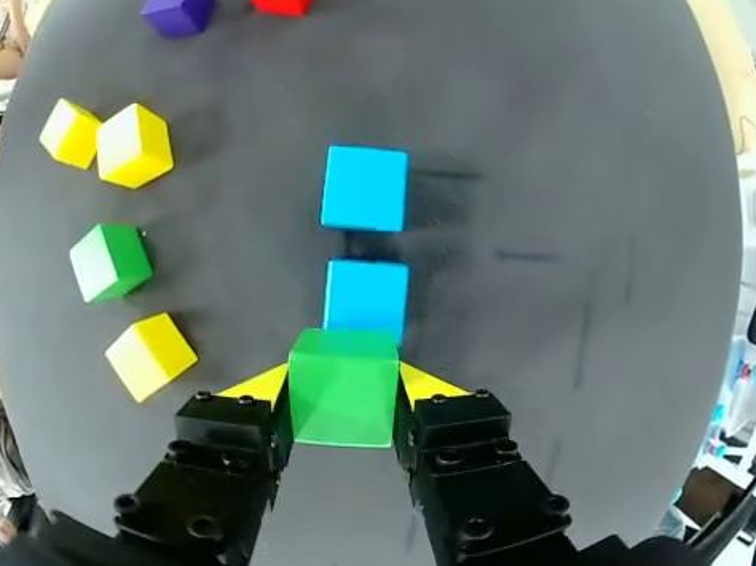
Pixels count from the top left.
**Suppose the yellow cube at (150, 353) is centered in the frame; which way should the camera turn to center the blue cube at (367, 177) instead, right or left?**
right

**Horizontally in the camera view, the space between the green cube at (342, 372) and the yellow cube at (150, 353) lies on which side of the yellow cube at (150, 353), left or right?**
right

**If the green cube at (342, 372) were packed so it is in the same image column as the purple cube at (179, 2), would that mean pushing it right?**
no

